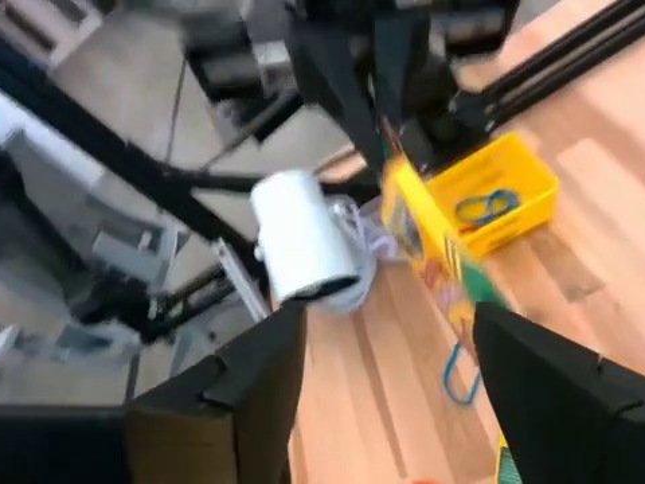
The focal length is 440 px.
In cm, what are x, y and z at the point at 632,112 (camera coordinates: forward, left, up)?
(50.1, -37.4, 15.7)

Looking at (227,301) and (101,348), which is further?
(101,348)

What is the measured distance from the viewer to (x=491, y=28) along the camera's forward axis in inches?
9.71

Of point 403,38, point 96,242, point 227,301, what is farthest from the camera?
point 96,242

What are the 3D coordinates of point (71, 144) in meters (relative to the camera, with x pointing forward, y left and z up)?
(0.528, 0.293, 0.114)

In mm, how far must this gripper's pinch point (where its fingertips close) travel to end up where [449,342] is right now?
405

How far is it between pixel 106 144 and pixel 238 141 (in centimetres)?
41.2

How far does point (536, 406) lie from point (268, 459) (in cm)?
4.8

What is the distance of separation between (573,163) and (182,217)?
519 mm

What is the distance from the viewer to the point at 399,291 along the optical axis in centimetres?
56.0

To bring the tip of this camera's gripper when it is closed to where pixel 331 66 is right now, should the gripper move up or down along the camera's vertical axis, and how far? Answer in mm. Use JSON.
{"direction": "up", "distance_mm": 108}

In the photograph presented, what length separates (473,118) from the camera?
0.60 meters

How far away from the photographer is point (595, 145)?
0.51 m

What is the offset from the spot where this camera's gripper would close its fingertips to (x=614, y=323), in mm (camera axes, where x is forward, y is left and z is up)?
(285, -259, -58)

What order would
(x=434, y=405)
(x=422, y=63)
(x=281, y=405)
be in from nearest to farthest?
(x=281, y=405) → (x=422, y=63) → (x=434, y=405)

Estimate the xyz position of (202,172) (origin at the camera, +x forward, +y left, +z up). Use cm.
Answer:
(60.2, 16.2, 9.4)

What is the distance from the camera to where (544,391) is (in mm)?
71

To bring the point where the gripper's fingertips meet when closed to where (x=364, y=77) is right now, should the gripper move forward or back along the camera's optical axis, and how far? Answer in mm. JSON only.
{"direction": "forward", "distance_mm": 128}

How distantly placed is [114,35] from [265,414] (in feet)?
18.98

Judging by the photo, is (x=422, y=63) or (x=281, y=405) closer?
(x=281, y=405)

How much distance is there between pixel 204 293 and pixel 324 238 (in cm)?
35.8

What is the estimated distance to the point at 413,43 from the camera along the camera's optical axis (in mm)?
224

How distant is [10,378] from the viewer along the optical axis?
301.5 centimetres

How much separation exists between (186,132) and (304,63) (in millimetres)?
3427

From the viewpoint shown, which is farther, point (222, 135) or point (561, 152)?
point (222, 135)

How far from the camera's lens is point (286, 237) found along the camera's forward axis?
0.52 m

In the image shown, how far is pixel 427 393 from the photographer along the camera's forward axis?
465 mm
